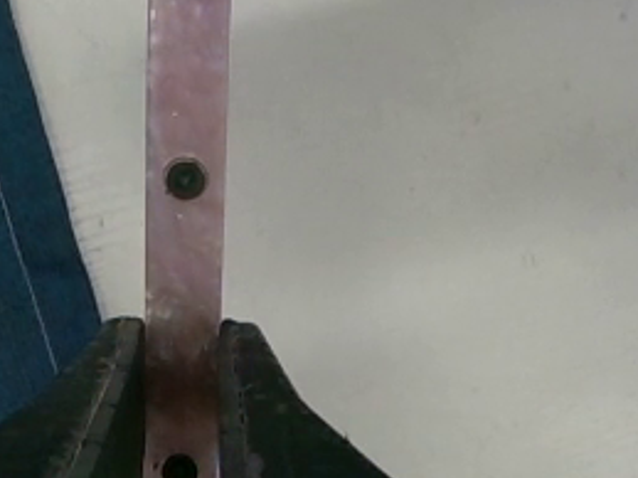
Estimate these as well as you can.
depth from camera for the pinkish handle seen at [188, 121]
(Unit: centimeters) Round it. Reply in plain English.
From the viewpoint of this photo, the pinkish handle seen at [188, 121] is 13 centimeters away.
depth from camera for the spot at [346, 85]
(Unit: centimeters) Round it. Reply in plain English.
From the viewpoint of this photo, the spot at [346, 85] is 32 centimeters away.
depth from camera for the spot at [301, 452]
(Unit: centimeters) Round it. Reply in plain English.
From the viewpoint of this photo, the spot at [301, 452] is 9 centimeters away.
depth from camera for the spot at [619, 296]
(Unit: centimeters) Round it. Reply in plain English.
From the viewpoint of this photo, the spot at [619, 296] is 34 centimeters away.
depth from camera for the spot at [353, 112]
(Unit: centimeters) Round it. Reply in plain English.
From the viewpoint of this photo, the spot at [353, 112] is 32 centimeters away.
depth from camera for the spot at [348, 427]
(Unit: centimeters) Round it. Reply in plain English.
From the viewpoint of this photo, the spot at [348, 427] is 31 centimeters away.
